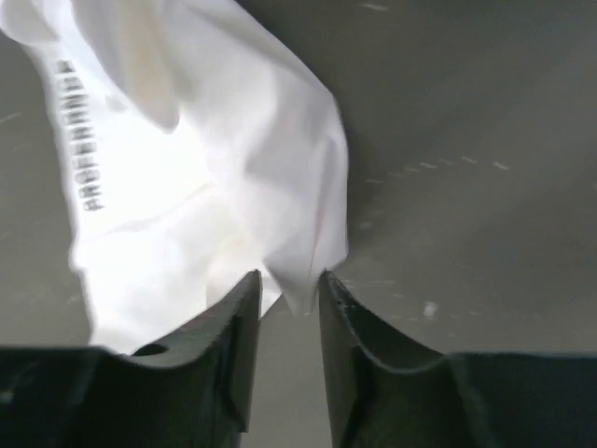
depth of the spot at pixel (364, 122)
18.2 cm
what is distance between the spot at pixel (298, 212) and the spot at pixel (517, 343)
16.5 cm
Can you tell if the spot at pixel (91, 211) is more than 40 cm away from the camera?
no
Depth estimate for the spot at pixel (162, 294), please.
22.5 cm
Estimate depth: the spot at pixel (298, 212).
14.8 cm
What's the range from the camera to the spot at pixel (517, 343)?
21.5 cm
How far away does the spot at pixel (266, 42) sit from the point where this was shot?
15.1 cm
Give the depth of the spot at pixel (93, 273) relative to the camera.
22.5 cm
